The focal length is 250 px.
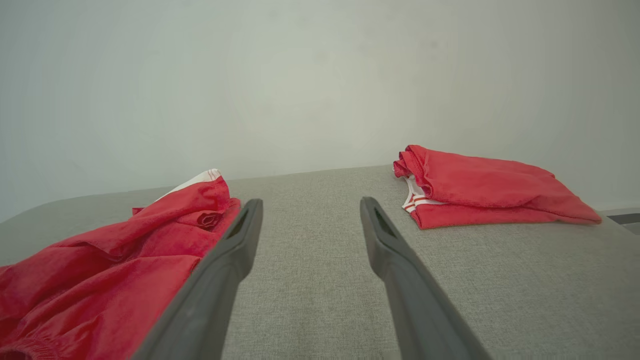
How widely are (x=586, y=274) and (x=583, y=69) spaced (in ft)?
1.917

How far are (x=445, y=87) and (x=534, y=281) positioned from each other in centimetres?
47.1

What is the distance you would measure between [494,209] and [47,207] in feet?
2.584

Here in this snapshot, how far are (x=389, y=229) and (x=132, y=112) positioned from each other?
728 millimetres

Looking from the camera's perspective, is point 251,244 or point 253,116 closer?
point 251,244

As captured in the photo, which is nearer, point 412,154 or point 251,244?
point 251,244

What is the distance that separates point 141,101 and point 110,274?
20.53 inches

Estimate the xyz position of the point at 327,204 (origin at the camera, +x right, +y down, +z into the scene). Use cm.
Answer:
(0.9, 0.8, 34.7)

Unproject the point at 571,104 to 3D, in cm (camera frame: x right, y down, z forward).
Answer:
(59.0, -22.1, 54.5)

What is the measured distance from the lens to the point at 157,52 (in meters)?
0.526

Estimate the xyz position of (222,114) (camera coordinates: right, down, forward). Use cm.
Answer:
(-23.5, -20.2, 58.2)

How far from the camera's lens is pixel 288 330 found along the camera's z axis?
0.196 meters

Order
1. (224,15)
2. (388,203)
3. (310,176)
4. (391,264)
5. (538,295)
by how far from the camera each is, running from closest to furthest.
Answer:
(391,264)
(538,295)
(388,203)
(310,176)
(224,15)

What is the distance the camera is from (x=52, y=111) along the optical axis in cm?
58.8

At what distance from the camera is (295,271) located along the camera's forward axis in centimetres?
24.6

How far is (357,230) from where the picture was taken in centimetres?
28.9

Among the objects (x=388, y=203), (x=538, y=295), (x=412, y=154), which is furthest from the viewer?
(x=412, y=154)

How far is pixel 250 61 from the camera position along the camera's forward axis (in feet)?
1.738

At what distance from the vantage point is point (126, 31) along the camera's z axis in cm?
50.9

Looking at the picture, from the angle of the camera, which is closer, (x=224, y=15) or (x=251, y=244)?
(x=251, y=244)

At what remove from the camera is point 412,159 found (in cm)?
37.3

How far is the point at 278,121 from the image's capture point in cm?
58.7

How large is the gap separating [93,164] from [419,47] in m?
0.876
